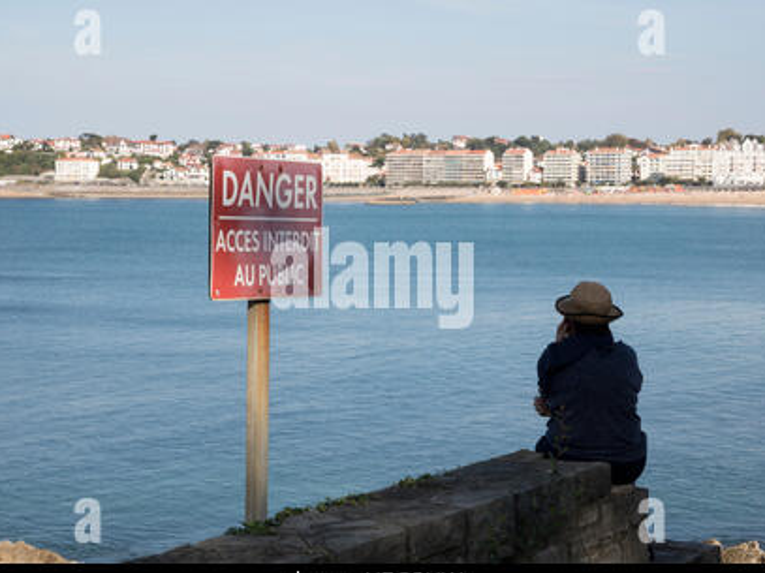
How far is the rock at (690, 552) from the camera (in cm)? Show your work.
Edges: (650, 552), (722, 552)
Actual span ~ 39.9 cm
Apparent span = 722 - 650 = 72 px
Focal length ~ 1130 px
Distance from the camera = focal length * actual span / apparent span = 1130 * 39.9 / 72 = 626.2 cm
